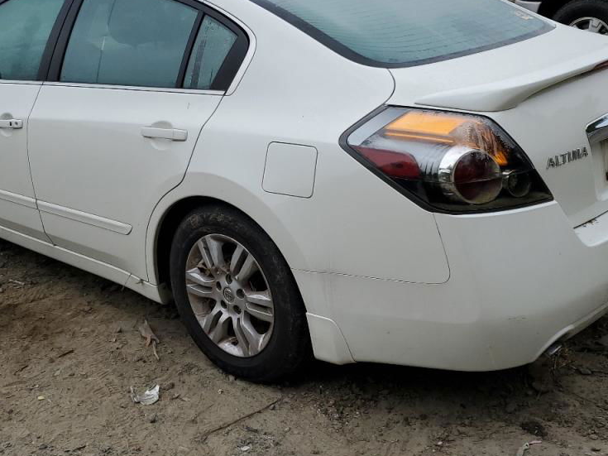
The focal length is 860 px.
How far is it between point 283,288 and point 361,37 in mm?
918

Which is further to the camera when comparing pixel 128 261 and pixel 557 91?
pixel 128 261

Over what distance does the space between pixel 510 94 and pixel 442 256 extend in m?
0.53

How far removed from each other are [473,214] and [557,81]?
564 millimetres

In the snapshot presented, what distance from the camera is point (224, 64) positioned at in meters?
3.12

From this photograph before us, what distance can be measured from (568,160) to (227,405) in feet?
4.78

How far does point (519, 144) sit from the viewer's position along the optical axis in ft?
8.46

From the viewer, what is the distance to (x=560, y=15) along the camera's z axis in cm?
773

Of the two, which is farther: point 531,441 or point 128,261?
point 128,261

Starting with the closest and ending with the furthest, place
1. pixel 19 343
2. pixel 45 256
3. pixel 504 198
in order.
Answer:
pixel 504 198 → pixel 19 343 → pixel 45 256

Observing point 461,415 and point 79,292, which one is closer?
point 461,415

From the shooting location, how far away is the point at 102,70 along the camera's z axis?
3.56 metres

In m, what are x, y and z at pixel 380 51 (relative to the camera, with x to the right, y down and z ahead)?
(0.26, -0.60, 2.92)

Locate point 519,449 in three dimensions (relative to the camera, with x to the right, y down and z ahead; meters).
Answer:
(0.68, 0.70, 2.79)

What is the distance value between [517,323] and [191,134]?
131cm

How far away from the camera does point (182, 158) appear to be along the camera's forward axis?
311cm

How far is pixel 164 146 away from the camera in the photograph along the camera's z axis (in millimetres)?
3181

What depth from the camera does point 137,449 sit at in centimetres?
293

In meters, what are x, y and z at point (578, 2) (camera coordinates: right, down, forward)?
(2.44, -2.01, 7.69)

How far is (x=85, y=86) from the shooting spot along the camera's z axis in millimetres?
3595

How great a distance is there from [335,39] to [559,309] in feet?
3.80

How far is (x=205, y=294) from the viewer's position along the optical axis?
323 centimetres

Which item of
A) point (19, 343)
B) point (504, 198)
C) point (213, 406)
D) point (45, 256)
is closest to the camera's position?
point (504, 198)
